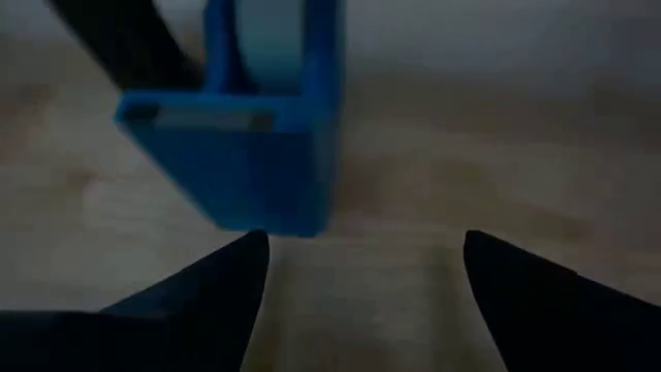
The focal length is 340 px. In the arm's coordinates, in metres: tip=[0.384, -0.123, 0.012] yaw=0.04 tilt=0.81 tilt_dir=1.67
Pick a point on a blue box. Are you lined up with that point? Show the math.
Blue box: pixel (242, 145)
Spot straight below the gripper: (362, 258)
Offset right in the picture ~ -0.030 m
Offset up in the picture ~ 0.014 m
Picture right, in the arm's axes = (cos(yaw), sin(yaw)) = (cos(0.04), sin(0.04)) = (0.999, 0.040)
Picture up, in the arm's axes = (-sin(yaw), cos(yaw)) = (-0.040, 0.999)
Move = offset right * picture right + offset up * picture up = -0.030 * (0.999, 0.040) + 0.014 * (-0.040, 0.999) = (-0.031, 0.013) m
New position = tip + move = (0.384, -0.123) + (-0.031, 0.013) = (0.353, -0.110) m
Length of the move = sqrt((-0.031)**2 + 0.013**2) = 0.034 m
Lined up (within 0.02 m)? 0.034 >= 0.02, so no
